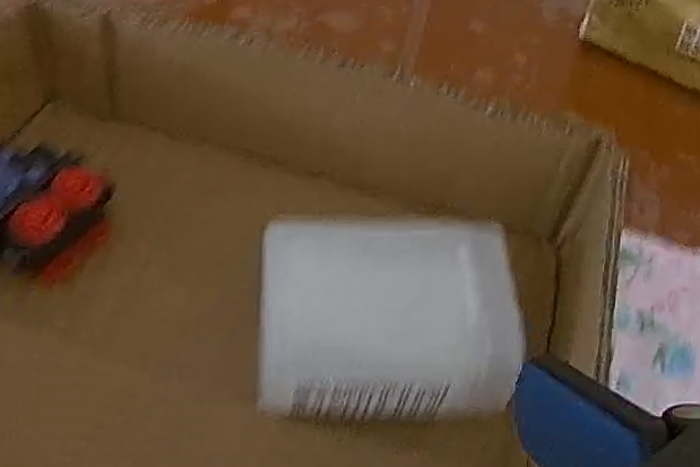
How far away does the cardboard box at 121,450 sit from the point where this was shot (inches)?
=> 10.4 in
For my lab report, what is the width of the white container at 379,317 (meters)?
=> 0.083 m
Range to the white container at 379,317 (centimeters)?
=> 25.9 cm
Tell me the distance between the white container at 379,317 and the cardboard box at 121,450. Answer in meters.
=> 0.095 m
